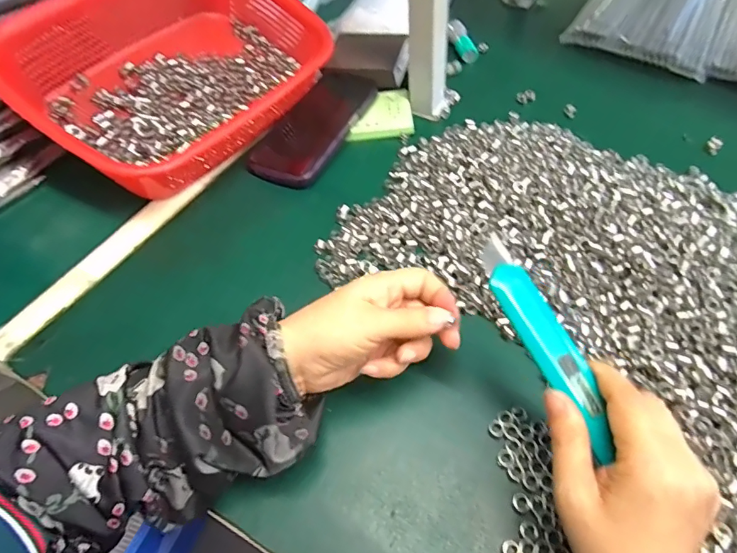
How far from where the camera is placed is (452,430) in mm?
323

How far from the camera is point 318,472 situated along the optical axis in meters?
0.31

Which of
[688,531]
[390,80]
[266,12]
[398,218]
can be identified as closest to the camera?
[688,531]

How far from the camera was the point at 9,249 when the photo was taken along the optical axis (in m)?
0.53

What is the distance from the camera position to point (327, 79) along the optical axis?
0.55 metres

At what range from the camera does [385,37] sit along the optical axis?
562 millimetres

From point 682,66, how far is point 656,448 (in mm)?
558

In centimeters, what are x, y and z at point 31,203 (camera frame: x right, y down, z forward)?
(-35.4, -7.7, 52.9)

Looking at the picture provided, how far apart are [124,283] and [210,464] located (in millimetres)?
234

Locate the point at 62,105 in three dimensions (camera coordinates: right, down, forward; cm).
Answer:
(-30.2, -17.1, 49.5)

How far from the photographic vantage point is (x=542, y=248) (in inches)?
14.99

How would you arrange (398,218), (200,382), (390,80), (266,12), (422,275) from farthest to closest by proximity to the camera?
(266,12) > (390,80) > (398,218) > (422,275) > (200,382)

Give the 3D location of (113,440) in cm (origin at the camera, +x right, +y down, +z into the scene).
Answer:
(-13.5, 8.9, 25.9)

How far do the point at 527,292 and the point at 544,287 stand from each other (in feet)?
0.37

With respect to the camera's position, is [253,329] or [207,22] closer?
[253,329]

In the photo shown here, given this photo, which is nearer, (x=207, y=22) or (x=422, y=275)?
(x=422, y=275)

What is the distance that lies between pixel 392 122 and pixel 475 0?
0.34m

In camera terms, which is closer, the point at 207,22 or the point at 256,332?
the point at 256,332

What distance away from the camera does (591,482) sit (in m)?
0.21

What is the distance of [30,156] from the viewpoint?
528mm

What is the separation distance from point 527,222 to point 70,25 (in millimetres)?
487

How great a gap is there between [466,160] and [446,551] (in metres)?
0.34

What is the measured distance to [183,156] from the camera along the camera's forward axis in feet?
1.38
